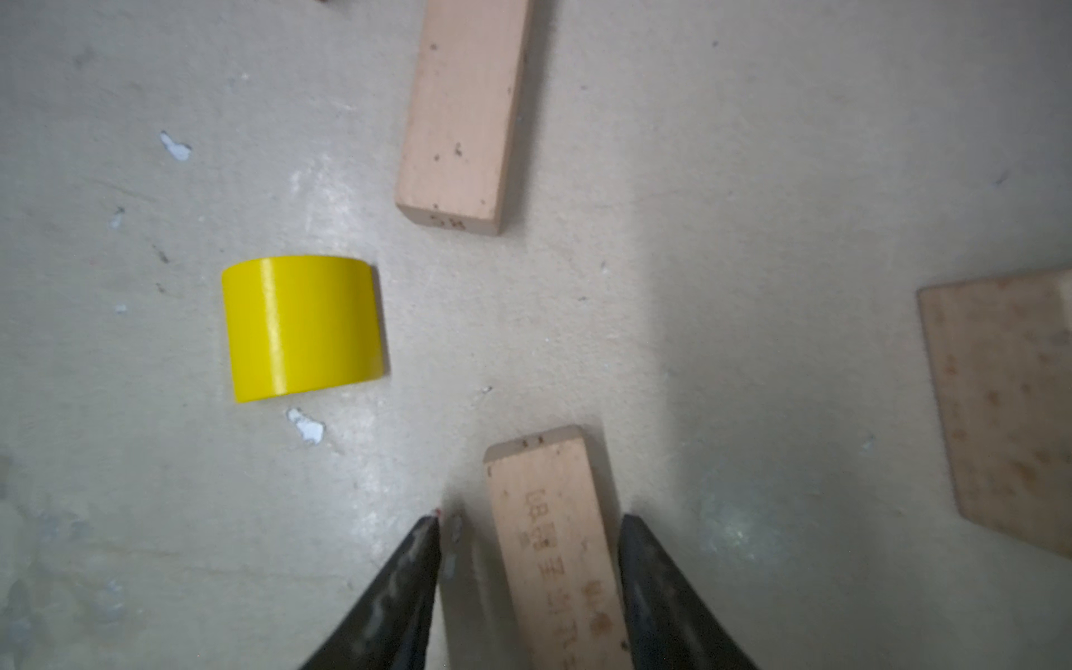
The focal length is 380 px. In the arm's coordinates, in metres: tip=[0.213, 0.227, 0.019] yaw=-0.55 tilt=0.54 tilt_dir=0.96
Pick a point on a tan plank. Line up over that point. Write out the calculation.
Tan plank: pixel (463, 103)
Where the gripper would land: (526, 545)
Offset right in the picture ~ -0.015 m
Offset up in the picture ~ 0.100 m
Picture right, in the arm's axes = (cos(yaw), sin(yaw)) = (cos(-0.55), sin(-0.55)) = (0.853, -0.523)
Picture up, in the arm's axes = (-sin(yaw), cos(yaw)) = (0.523, 0.853)
Move = offset right * picture right + offset up * picture up = -0.015 * (0.853, -0.523) + 0.100 * (0.523, 0.853) = (0.040, 0.093) m
Target = tip + move = (0.213, 0.227) + (0.040, 0.093) = (0.253, 0.320) m
Length of the move = sqrt(0.040**2 + 0.093**2) = 0.101 m
Already lined up (within 0.02 m)? 0.101 >= 0.02, so no
